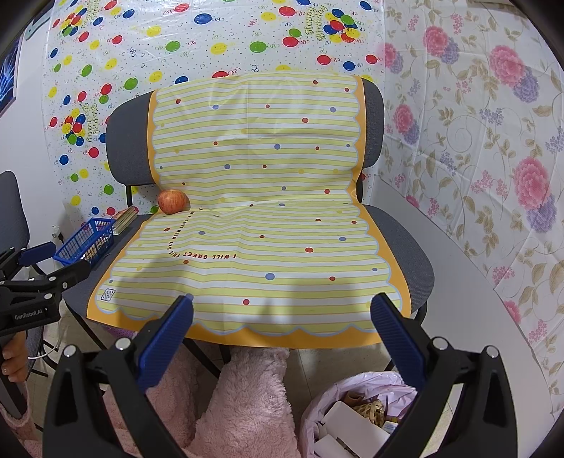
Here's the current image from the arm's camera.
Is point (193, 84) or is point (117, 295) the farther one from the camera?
Point (193, 84) is more distant.
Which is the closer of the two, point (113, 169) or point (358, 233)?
Point (358, 233) is closest.
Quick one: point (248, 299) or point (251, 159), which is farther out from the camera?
Point (251, 159), by depth.
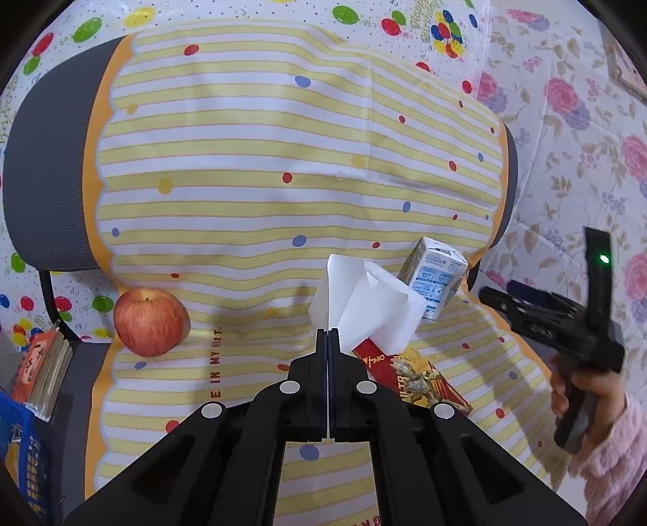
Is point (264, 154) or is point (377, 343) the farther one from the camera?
Point (377, 343) is more distant.
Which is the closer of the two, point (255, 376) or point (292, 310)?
Point (255, 376) is closest.
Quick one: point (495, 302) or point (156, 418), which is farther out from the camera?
Point (495, 302), by depth.
